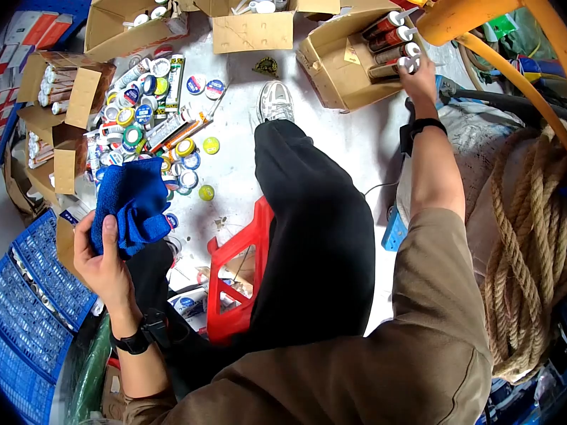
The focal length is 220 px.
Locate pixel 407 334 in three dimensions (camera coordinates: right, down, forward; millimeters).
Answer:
(114, 114, 154)

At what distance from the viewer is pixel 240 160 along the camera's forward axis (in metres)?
0.762

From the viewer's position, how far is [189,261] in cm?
96.7

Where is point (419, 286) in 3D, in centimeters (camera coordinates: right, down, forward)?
(14.7, 8.1, 19.3)

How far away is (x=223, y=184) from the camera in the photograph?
798 mm

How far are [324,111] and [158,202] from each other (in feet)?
2.033

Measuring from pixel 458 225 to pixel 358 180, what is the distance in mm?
630

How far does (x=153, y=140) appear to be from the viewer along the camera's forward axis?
2.007 ft

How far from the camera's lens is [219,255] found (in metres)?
0.767

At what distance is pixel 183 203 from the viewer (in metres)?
0.820

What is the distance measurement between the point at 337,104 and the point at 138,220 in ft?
1.593

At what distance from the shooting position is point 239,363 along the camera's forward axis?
270mm

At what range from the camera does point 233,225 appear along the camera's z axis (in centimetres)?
88.3

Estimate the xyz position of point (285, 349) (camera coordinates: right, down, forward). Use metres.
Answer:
(0.003, 0.200, 0.273)

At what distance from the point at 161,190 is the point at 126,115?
0.489 metres

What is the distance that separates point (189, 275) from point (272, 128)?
85.0cm

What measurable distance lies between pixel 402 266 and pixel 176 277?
3.472ft

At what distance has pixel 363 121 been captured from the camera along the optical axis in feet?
2.360
